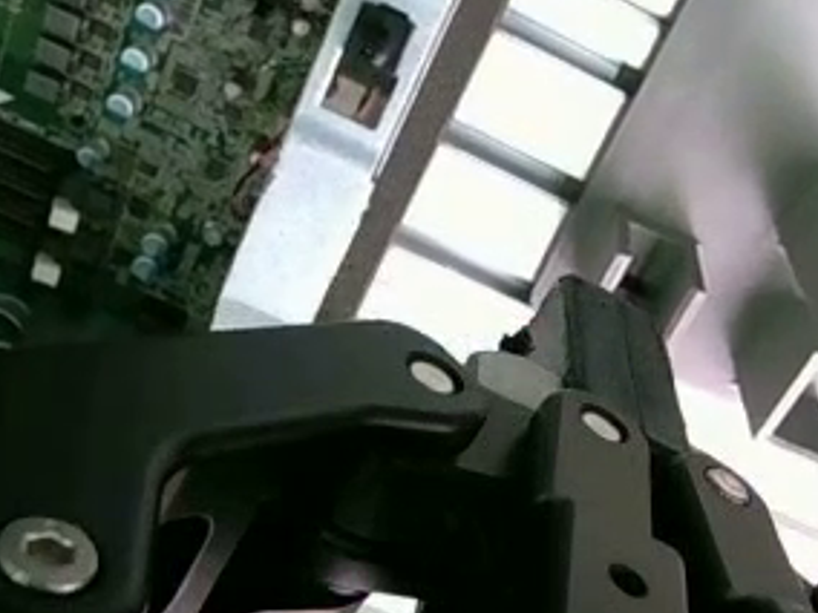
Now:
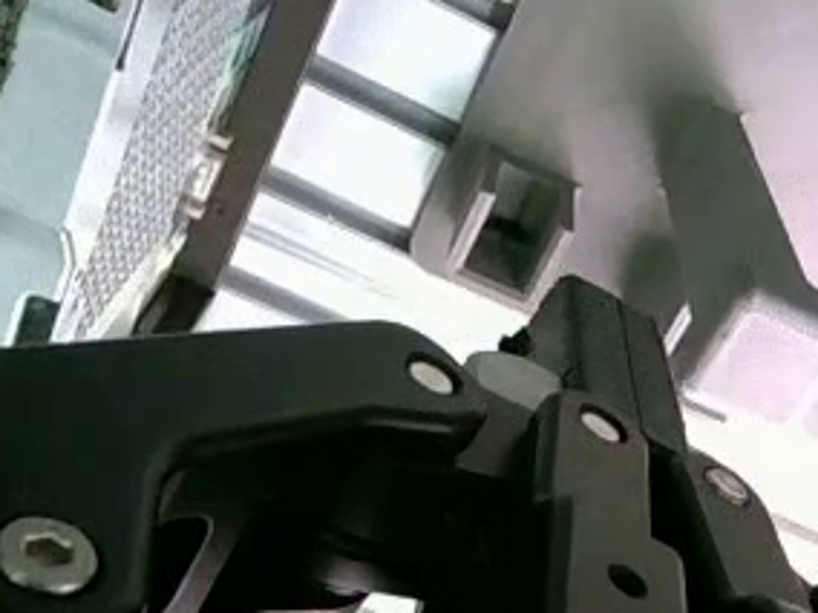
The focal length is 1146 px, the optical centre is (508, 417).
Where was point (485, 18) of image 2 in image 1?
[615, 83]
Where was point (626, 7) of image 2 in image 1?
[754, 73]
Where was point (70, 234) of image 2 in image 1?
hidden
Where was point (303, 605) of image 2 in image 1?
on the gripper
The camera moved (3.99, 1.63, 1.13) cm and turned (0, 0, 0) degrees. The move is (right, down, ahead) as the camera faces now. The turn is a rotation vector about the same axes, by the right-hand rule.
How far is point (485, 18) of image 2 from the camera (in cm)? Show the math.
Same point in image 1: (615, 83)
Lens distortion: small
Without the rotation = (615, 83) rotated by (0, 0, 0) degrees = (615, 83)
Parallax in x = 615 − 485 = 130 px
Pixels from centre = 615 − 508 = 107 px
Depth = (focal length × move right − pixels from centre × move ahead) / parallax = (1146 × 3.99 − 107 × 1.13) / 130 = (4572.54 − 120.91) / 130 = 4451.63 / 130 = 34.2 cm
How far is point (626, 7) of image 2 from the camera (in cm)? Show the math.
Same point in image 1: (754, 73)
Lens distortion: small
Without the rotation = (754, 73) rotated by (0, 0, 0) degrees = (754, 73)
Parallax in x = 754 − 626 = 128 px
Pixels from centre = 754 − 508 = 246 px
Depth = (focal length × move right − pixels from centre × move ahead) / parallax = (1146 × 3.99 − 246 × 1.13) / 128 = (4572.54 − 277.98) / 128 = 4294.56 / 128 = 33.6 cm
